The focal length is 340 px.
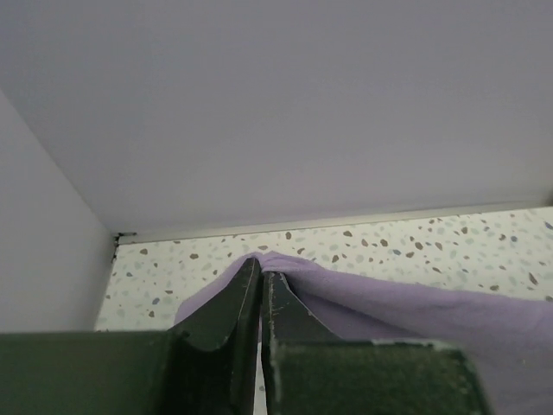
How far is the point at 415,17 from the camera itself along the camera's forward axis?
454 mm

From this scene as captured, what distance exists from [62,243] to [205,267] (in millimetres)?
266

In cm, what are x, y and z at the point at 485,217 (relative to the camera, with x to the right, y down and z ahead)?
(44.5, 1.6, 73.1)

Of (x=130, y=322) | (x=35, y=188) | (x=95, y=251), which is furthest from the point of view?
(x=95, y=251)

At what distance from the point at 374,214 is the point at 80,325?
63.7 cm

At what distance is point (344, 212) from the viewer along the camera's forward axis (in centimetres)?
75.5

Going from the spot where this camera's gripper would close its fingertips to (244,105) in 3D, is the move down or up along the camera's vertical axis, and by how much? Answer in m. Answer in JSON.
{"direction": "up", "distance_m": 0.194}

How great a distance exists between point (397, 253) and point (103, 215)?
0.633m

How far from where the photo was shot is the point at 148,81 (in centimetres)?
50.2

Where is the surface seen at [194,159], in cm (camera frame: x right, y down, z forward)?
(-16.1, -9.4, 62.2)

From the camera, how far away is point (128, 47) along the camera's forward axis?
1.526ft

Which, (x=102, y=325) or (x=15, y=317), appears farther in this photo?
(x=102, y=325)

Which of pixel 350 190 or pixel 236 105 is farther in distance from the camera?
pixel 350 190

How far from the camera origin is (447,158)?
2.143 feet

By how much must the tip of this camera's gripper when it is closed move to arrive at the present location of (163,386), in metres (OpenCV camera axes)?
(-0.003, -0.007, -0.115)

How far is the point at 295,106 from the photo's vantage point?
54.9 cm

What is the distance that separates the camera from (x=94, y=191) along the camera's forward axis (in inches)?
26.40

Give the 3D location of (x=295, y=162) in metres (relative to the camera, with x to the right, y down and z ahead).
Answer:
(0.026, -0.090, 0.641)

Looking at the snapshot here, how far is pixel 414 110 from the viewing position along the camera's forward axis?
56.6 centimetres

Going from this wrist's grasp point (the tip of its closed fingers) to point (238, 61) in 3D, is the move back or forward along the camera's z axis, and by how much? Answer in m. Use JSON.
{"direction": "forward", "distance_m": 0.339}

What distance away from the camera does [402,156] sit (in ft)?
2.113

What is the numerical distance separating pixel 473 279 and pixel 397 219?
0.191 metres

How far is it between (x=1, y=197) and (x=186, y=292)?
33.9 cm

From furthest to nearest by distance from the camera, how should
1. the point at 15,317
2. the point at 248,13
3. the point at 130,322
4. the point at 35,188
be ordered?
the point at 130,322
the point at 35,188
the point at 15,317
the point at 248,13

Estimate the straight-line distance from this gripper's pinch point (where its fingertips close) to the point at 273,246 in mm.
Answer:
578

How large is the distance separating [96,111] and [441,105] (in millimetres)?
566

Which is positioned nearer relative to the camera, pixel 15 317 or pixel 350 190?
pixel 15 317
